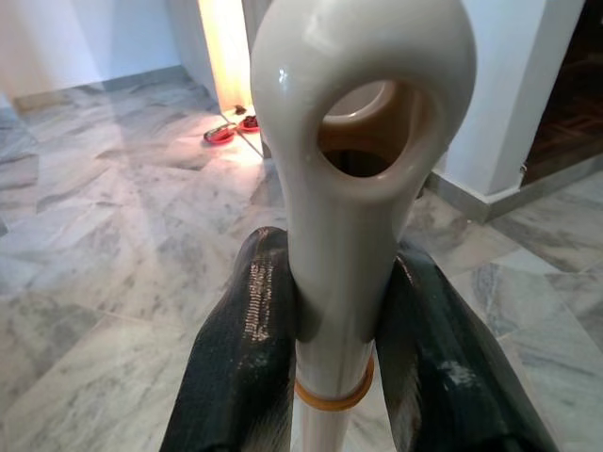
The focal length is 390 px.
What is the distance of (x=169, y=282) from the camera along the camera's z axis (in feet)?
3.800

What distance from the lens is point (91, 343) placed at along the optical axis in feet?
3.306

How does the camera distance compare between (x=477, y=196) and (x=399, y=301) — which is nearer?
(x=399, y=301)

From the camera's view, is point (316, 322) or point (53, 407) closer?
point (316, 322)

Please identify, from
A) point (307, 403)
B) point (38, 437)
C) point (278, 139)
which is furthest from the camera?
point (38, 437)

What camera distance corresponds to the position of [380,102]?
0.205 feet

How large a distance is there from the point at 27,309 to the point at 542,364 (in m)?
1.374

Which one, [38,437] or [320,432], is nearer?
[320,432]

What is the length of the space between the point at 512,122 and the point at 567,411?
2.385ft

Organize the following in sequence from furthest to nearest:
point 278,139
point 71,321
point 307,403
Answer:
point 71,321, point 307,403, point 278,139

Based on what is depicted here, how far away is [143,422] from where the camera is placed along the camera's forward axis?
0.851 metres

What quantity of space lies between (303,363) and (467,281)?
1089mm

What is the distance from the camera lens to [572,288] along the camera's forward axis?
1.034 metres

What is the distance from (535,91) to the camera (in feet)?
3.392

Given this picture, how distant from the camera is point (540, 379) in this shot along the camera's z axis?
2.811ft

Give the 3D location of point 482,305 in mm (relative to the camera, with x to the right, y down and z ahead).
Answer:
(466, 211, 1009)

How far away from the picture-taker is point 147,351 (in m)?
0.979

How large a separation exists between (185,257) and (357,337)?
1.226 meters

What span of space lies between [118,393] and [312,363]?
98.8cm

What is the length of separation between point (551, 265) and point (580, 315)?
183 mm

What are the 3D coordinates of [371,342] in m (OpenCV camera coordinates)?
(0.015, 0.027, 0.087)

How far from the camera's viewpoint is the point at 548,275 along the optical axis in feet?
3.541

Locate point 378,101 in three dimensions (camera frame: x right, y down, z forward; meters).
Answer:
(0.012, -0.020, 0.062)
